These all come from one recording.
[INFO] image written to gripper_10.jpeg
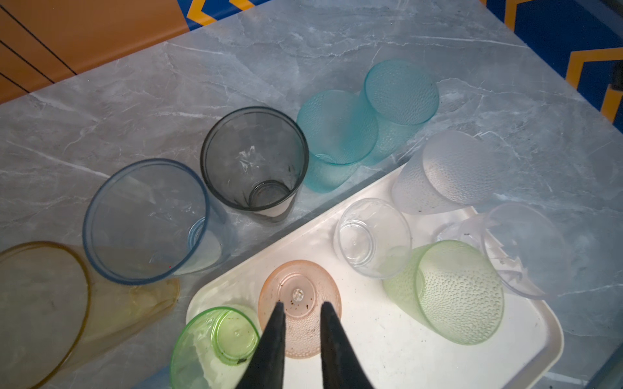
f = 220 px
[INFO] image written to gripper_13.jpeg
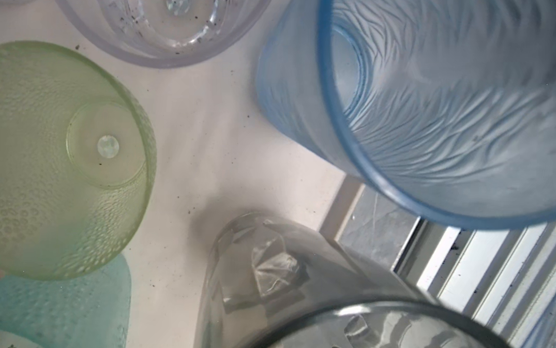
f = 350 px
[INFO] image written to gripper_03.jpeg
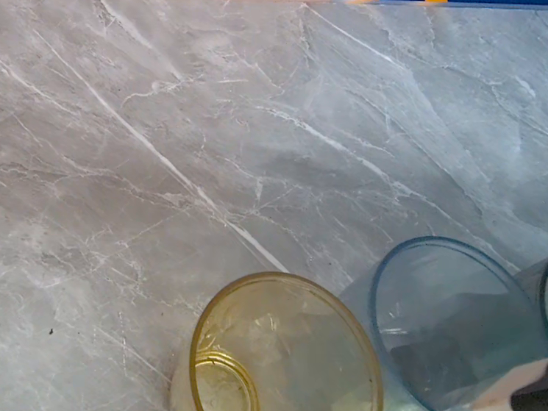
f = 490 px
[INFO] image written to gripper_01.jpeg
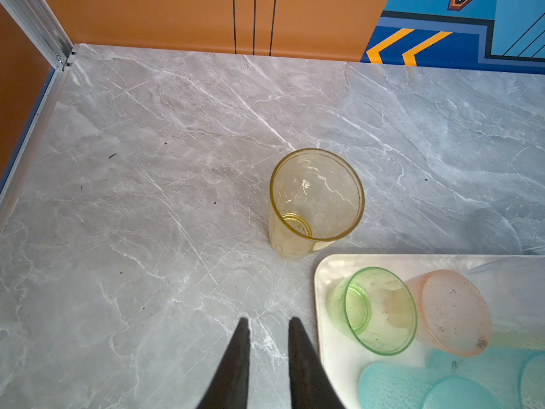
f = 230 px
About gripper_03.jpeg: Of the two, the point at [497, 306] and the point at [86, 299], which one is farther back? Given the point at [497, 306] and the point at [86, 299], the farther one from the lens is the point at [86, 299].
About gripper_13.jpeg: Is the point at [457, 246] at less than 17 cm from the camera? no
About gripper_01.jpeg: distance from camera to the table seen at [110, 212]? The range from the camera to the table seen at [110, 212] is 31.3 cm.
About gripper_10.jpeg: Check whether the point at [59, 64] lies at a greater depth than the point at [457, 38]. no
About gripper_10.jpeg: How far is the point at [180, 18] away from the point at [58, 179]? The real-world distance between the point at [180, 18] and the point at [58, 179] is approximately 31.1 cm.
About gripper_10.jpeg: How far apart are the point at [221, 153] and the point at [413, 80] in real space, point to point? The Euclidean distance from the point at [221, 153] to the point at [413, 80] measures 20.9 cm.
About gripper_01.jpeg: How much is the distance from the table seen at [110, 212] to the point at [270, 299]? The Euclidean distance from the table seen at [110, 212] to the point at [270, 299] measures 24.3 cm.
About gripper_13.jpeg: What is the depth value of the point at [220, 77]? The distance between the lens and the point at [220, 77] is 20.6 cm.
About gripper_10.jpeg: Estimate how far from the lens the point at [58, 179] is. From the lens, the point at [58, 179] is about 29.8 cm away.
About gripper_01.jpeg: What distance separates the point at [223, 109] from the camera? The depth of the point at [223, 109] is 39.9 cm.
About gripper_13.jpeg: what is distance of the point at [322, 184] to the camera Measured from the camera, the point at [322, 184] is 23.0 cm away.
